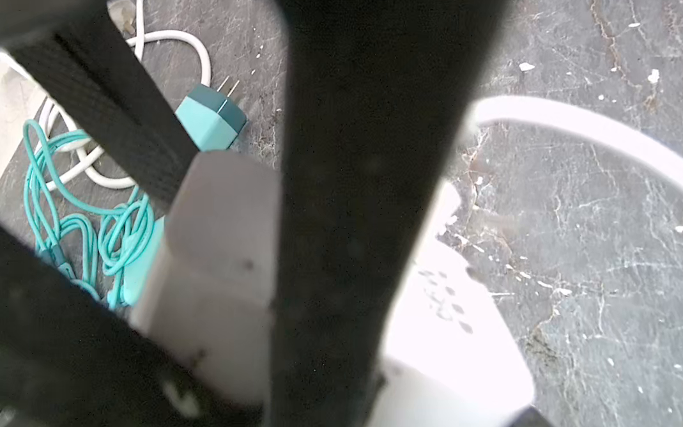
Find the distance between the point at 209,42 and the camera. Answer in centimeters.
33.0

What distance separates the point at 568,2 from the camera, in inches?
8.6

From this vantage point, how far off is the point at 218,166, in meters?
0.064

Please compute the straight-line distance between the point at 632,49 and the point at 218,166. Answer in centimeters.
20.9

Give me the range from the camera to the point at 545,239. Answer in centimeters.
19.2

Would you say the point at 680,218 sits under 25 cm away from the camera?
Yes

